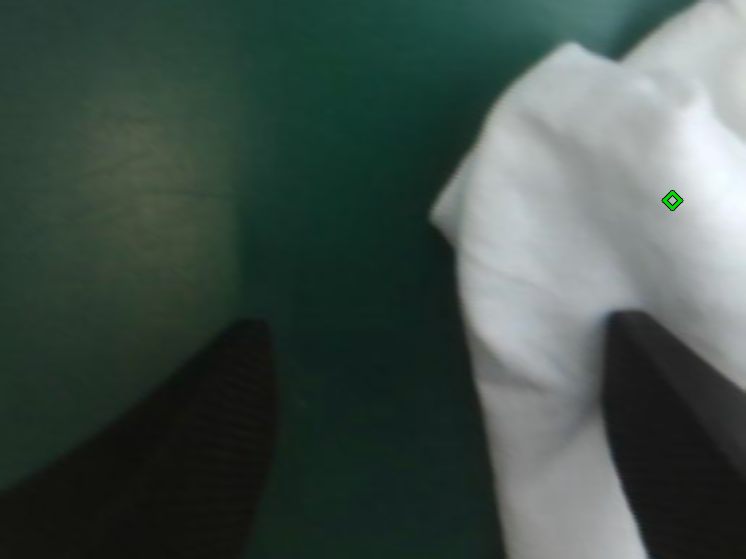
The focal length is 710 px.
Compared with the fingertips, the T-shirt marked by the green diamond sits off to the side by 3 centimeters right.
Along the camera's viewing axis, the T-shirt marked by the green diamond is 11 centimeters out.
